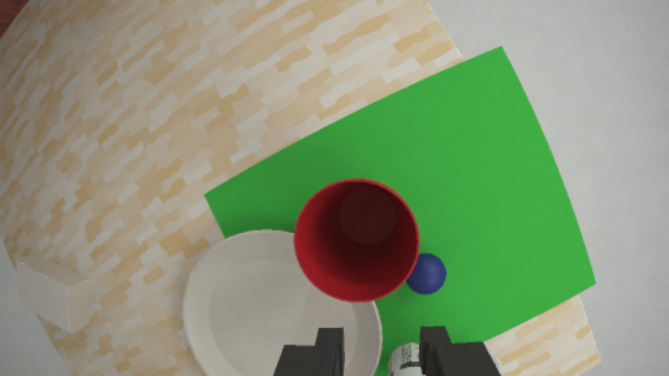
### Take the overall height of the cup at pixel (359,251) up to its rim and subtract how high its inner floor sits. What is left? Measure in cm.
Roughly 13 centimeters

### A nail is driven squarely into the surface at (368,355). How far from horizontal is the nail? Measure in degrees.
Roughly 56 degrees

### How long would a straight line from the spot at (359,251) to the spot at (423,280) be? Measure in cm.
Roughly 7 centimeters

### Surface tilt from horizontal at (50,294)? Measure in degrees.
Roughly 0 degrees

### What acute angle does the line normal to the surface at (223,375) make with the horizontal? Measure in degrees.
Roughly 58 degrees

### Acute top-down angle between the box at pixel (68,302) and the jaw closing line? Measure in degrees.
Roughly 14 degrees

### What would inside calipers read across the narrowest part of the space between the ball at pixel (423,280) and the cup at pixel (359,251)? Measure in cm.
Roughly 3 centimeters

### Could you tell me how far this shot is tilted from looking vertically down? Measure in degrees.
Roughly 9 degrees

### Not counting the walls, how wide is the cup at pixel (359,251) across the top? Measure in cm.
Roughly 9 centimeters

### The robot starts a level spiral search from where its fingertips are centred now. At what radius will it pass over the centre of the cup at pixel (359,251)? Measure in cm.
Roughly 3 centimeters

